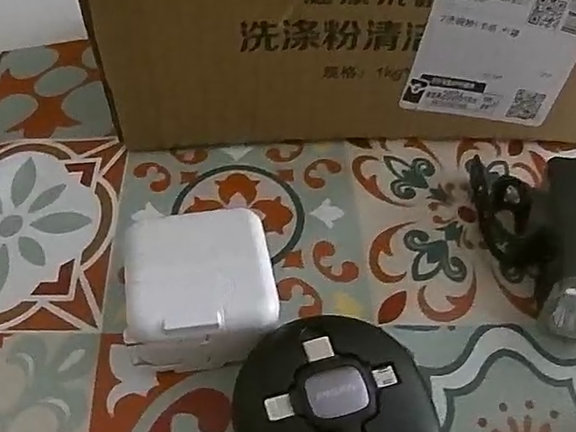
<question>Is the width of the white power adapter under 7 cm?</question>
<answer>yes</answer>
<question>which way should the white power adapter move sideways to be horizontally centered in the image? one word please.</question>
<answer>right</answer>
